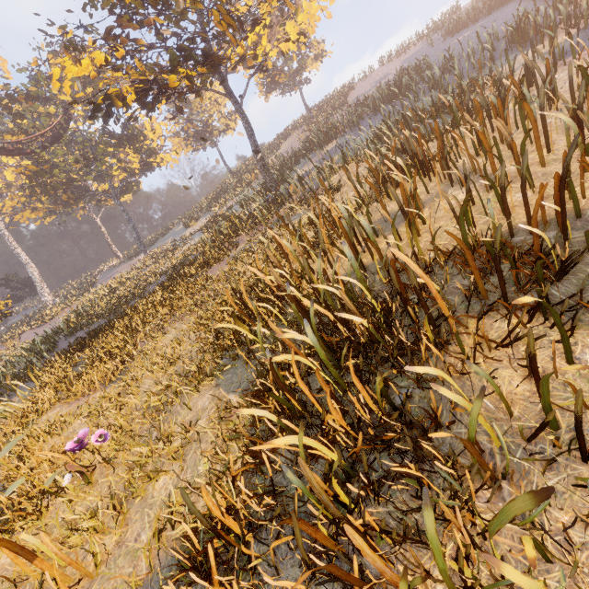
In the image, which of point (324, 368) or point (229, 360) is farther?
point (229, 360)

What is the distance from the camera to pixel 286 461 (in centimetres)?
332

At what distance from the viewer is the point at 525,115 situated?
688cm

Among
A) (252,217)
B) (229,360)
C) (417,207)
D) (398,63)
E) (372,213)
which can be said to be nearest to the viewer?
(417,207)

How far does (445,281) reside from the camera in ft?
13.3

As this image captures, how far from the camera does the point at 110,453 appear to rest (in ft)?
18.6

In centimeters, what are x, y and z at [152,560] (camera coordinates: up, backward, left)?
(-298, -329, 159)

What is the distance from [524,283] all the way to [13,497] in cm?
856

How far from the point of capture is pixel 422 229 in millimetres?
5566

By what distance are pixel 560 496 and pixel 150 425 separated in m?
6.04

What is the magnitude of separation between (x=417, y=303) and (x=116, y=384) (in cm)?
829

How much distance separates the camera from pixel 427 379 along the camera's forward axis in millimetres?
2900

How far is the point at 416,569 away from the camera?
2.01 meters

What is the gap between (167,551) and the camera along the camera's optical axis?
3285 mm

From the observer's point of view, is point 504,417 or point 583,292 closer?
point 504,417

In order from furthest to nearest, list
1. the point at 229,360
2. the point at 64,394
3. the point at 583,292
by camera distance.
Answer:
1. the point at 64,394
2. the point at 229,360
3. the point at 583,292

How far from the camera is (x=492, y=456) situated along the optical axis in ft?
7.30

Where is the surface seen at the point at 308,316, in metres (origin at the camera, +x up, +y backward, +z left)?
(-0.36, -4.91, -0.24)

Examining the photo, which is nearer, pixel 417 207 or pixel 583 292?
pixel 583 292

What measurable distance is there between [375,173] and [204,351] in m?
6.37

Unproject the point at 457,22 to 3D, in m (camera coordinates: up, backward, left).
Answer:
(25.45, -27.56, -15.29)

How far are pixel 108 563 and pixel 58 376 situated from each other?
8.36 metres

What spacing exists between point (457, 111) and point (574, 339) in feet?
34.2
